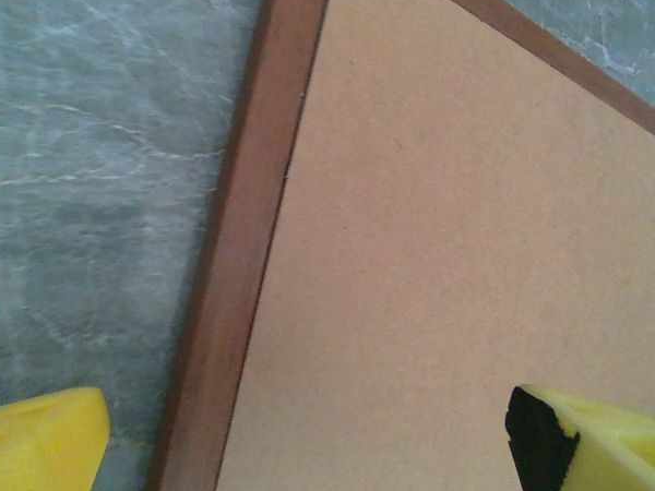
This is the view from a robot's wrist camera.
Query: Is the plain brown board @ (464, 243) to the gripper's left or to its right?
Result: From what I can see, right.
